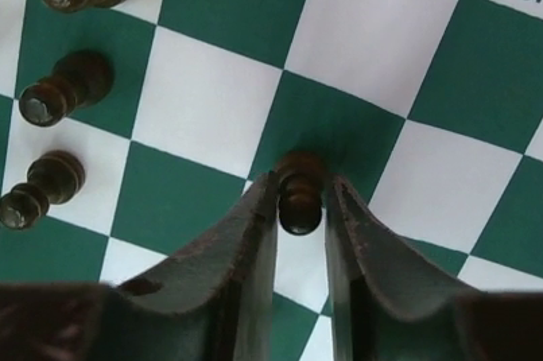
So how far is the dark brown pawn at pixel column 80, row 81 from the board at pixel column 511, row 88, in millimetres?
116 millimetres

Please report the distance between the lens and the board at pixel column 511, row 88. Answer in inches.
5.7 inches

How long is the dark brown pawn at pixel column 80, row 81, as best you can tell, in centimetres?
2.7 centimetres

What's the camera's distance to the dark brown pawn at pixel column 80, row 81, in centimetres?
13.9 centimetres

